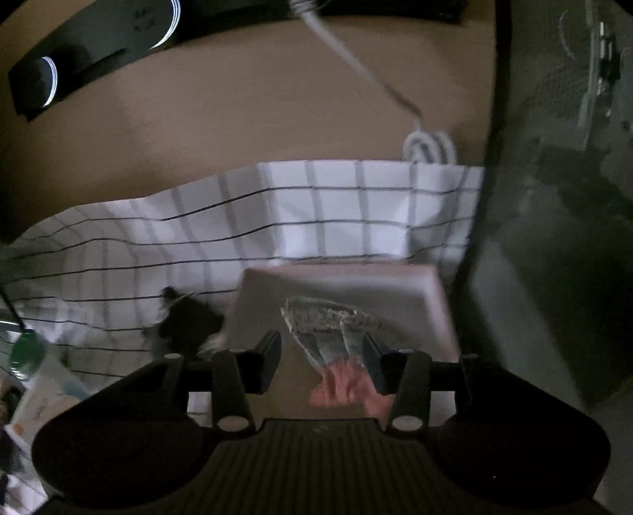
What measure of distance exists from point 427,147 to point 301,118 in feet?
0.372

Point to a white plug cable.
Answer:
(427, 147)

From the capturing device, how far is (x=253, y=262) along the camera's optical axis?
32.8 cm

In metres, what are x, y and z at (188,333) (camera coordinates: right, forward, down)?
(-0.130, 0.265, 0.062)

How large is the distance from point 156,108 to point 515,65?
0.986 feet

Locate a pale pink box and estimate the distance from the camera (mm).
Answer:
[396, 285], 295 mm

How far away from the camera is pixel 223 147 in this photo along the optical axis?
10.15 inches

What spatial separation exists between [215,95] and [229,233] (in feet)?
0.460

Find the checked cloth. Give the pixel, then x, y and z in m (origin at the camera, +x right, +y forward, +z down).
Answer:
(317, 214), at (-0.005, 0.296, -0.056)

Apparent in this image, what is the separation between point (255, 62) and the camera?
0.671 feet

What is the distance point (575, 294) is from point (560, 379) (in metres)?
0.056

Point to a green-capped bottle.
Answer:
[27,353]

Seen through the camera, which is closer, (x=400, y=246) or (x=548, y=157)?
(x=548, y=157)

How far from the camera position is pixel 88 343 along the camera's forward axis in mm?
304

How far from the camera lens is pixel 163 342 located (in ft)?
0.829

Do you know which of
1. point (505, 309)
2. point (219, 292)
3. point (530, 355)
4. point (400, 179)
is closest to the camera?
point (530, 355)

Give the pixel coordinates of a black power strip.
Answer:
[98, 40]

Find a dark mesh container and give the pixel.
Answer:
(562,198)

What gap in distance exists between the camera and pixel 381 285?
29.6 cm

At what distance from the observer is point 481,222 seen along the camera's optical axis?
0.228 meters

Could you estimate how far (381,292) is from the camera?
29.4cm

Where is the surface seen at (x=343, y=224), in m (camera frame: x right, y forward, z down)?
(0.021, 0.296, -0.046)
